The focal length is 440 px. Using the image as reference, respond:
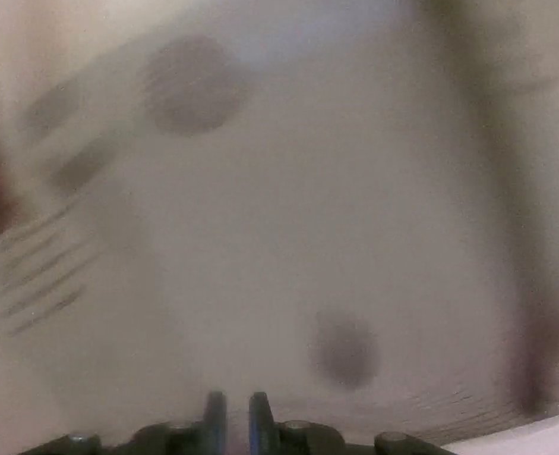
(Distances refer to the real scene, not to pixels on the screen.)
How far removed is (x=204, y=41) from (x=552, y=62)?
0.243 m

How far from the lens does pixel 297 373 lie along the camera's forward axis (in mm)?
350

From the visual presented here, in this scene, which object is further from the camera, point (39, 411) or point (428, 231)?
point (39, 411)

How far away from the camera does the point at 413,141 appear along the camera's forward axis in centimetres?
29.0

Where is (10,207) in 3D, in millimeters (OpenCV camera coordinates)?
(-242, -26, 348)

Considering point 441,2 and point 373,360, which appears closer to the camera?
point 441,2

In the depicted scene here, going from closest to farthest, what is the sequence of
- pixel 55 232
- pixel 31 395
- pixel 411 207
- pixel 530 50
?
pixel 530 50, pixel 411 207, pixel 55 232, pixel 31 395

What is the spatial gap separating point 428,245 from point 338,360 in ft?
0.380

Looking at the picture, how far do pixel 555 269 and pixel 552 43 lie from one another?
15.3cm

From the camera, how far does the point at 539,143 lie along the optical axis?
0.249 metres

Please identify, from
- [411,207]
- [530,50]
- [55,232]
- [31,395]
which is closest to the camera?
[530,50]

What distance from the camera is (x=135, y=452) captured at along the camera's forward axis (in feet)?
0.232

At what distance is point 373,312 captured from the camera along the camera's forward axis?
0.324 m

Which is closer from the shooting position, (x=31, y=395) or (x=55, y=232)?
(x=55, y=232)

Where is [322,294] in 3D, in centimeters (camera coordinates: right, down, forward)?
(3.3, 5.0, 32.9)

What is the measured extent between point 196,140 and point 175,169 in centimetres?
2.8

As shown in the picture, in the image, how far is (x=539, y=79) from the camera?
0.789ft

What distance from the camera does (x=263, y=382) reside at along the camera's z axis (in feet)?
1.172

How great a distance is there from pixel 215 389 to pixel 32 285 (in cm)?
20.3

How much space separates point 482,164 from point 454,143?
24mm

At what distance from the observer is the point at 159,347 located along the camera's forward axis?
1.204 ft

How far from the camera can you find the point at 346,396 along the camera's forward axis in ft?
1.134

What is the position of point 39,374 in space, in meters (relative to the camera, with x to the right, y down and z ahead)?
(-0.258, 0.154, 0.405)
